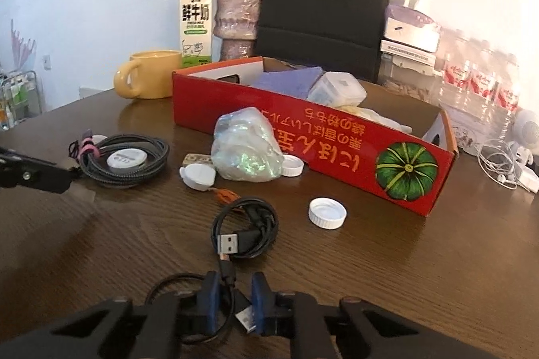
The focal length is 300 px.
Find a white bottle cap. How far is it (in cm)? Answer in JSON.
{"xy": [198, 177], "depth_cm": 25.2}
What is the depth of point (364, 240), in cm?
21.8
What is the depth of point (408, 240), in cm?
21.9
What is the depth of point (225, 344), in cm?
14.5
